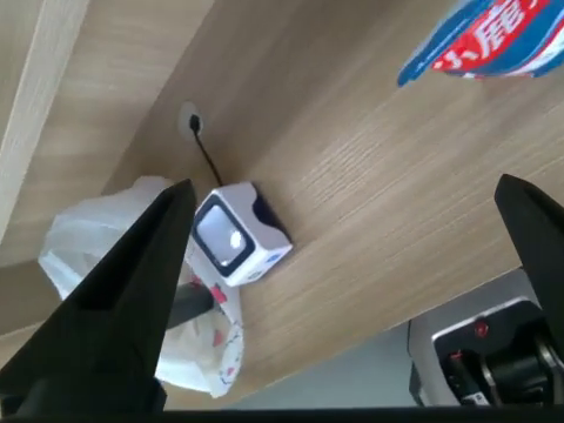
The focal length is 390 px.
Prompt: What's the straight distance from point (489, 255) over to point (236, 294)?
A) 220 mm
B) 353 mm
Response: B

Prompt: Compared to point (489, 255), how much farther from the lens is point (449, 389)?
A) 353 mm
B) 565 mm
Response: B

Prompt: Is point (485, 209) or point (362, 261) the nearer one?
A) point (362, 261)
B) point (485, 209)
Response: B

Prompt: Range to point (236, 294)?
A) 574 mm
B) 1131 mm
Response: A

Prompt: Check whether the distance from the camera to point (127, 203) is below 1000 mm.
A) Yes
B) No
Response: A

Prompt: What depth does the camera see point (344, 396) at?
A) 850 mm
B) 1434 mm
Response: B

